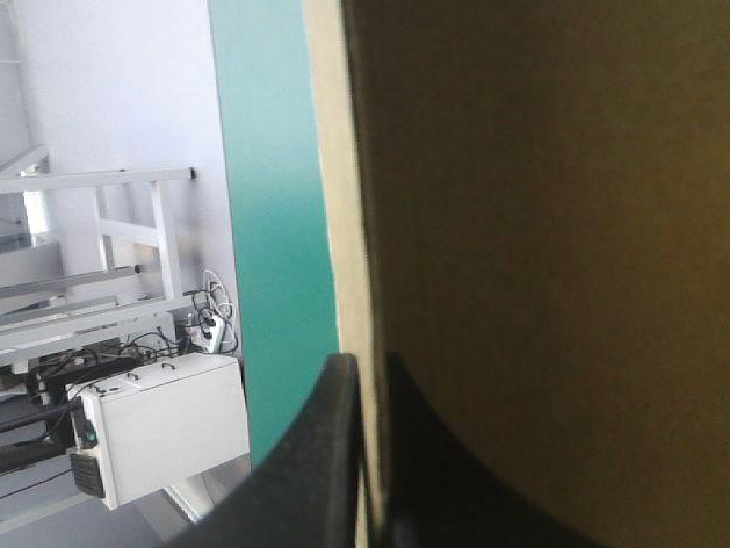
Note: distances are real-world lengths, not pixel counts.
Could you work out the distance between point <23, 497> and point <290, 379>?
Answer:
My estimate is 9.0 feet.
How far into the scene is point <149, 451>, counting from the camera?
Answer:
About 7.2 feet from the camera.
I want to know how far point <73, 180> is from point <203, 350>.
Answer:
About 2.9 feet, straight-line.
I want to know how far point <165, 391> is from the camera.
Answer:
Maybe 7.1 feet.
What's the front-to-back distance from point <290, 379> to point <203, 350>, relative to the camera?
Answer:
Something like 6.1 feet.
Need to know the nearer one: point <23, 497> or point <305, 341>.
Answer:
The closer one is point <305, 341>.
